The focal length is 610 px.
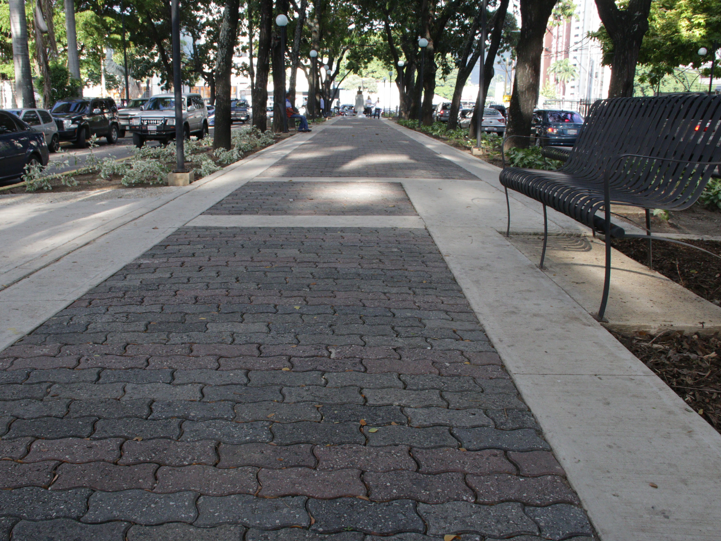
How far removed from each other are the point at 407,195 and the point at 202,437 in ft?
23.8

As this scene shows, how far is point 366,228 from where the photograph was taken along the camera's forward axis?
709 cm

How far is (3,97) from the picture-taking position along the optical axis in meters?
45.6

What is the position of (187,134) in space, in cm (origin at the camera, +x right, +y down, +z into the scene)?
(-565, -444, 1995)

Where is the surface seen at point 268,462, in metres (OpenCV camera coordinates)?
(-0.38, 0.79, 2.52)

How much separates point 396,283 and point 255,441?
8.36ft

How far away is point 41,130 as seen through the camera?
19135mm

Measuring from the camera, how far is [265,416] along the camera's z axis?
9.46ft

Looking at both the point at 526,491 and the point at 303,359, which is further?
the point at 303,359

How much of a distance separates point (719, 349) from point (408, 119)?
4277 centimetres

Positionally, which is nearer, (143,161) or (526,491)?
(526,491)

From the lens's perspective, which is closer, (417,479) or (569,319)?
(417,479)

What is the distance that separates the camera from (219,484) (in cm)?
238

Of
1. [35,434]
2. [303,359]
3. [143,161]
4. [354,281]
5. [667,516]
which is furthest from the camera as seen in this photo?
[143,161]

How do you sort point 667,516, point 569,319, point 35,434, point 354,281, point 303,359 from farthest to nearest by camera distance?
point 354,281 → point 569,319 → point 303,359 → point 35,434 → point 667,516

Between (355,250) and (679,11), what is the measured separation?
34.6 meters

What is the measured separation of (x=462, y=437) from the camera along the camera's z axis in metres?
2.75

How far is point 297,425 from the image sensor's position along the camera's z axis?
281cm

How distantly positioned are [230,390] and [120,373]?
26.1 inches

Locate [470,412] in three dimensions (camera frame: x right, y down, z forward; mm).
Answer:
(530, 685, 2969)

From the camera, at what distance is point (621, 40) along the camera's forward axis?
12.8 m

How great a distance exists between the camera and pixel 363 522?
218 centimetres

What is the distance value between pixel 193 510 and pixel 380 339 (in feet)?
5.95
